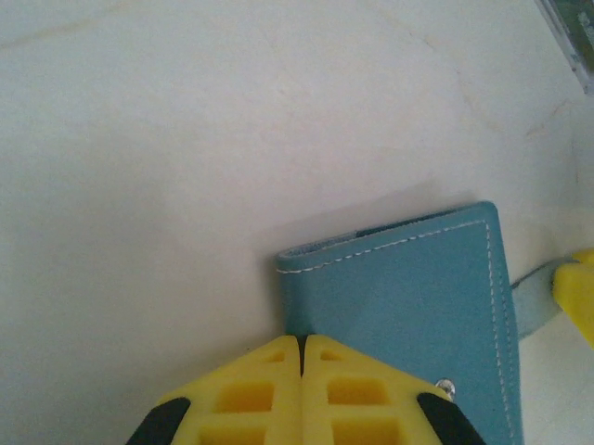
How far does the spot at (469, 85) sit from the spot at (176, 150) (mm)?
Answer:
Estimated: 105 mm.
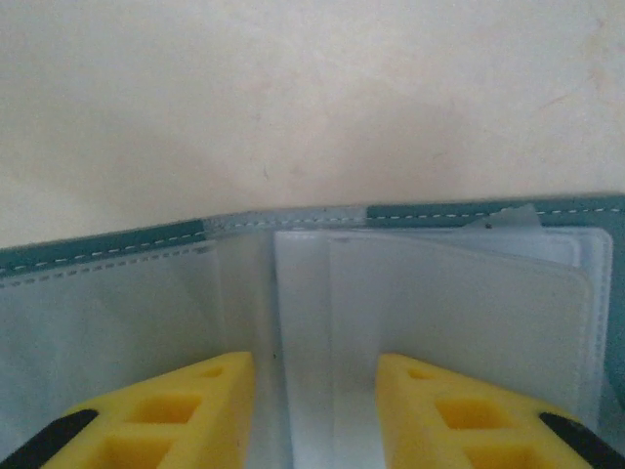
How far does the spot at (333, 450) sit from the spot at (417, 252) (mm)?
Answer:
Estimated: 57 mm.
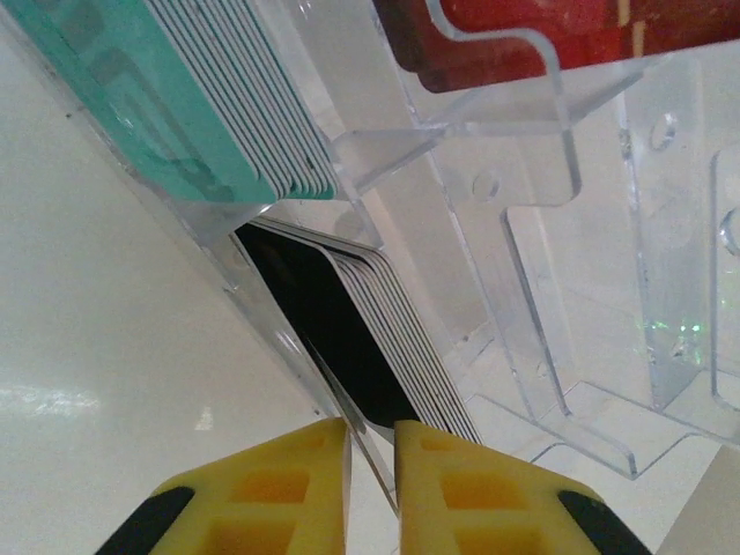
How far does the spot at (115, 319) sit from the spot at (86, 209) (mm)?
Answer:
Estimated: 28 mm.
